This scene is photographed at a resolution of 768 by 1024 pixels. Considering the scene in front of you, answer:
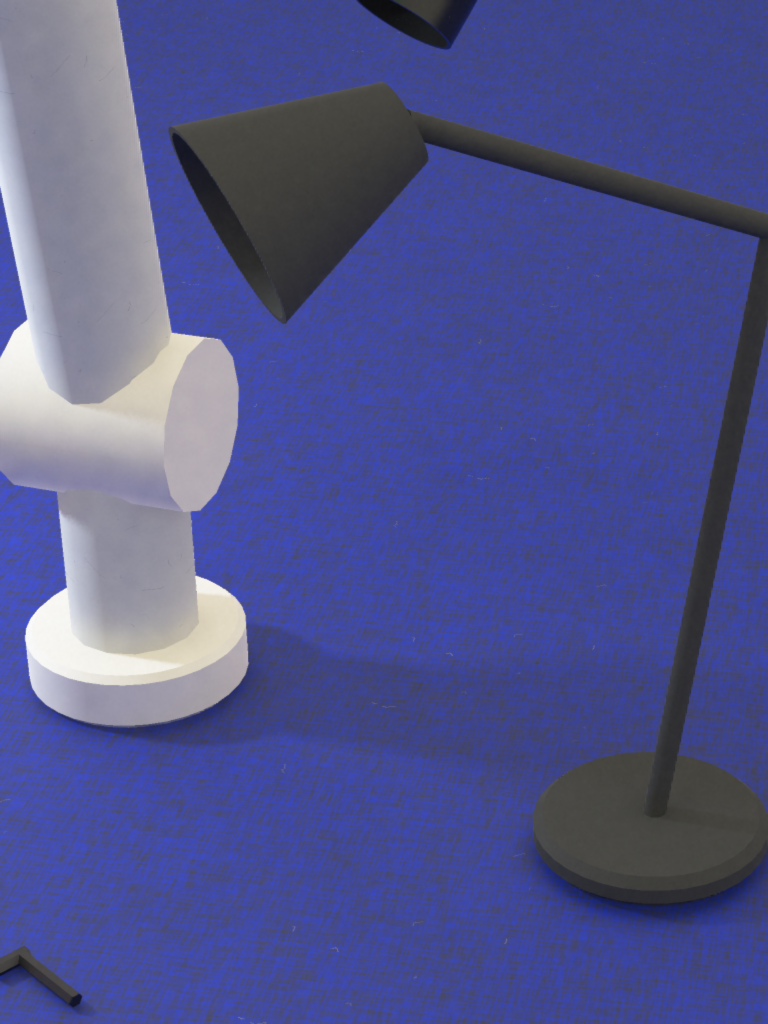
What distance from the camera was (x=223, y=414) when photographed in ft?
4.822

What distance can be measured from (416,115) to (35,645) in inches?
19.50

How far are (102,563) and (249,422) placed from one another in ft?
1.247

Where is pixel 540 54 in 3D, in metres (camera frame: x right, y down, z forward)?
(0.150, -0.439, 2.512)

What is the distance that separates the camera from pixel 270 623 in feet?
5.207

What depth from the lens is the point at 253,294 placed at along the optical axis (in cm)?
202.7

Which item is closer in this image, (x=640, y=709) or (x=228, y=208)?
(x=228, y=208)

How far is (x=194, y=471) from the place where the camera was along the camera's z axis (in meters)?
1.444

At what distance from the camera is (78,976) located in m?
1.293

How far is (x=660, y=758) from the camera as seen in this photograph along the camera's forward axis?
1.351 metres

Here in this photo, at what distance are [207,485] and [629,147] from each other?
0.928 meters

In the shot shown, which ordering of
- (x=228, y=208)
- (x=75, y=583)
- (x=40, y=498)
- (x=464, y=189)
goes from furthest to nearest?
(x=464, y=189), (x=40, y=498), (x=75, y=583), (x=228, y=208)

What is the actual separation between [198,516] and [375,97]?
62.9cm

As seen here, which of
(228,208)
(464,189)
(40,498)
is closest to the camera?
(228,208)

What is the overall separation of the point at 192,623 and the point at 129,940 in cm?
24.8

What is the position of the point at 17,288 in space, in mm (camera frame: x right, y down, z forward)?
(-288, -175, 2053)

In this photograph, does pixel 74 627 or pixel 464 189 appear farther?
pixel 464 189

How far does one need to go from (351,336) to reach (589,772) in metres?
0.627

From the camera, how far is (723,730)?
4.813 feet

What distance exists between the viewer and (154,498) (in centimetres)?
143.0

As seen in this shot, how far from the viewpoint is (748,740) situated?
4.781 feet

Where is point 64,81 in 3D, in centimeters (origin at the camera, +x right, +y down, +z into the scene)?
(-15.9, -21.4, 130.0)

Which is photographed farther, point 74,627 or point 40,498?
point 40,498
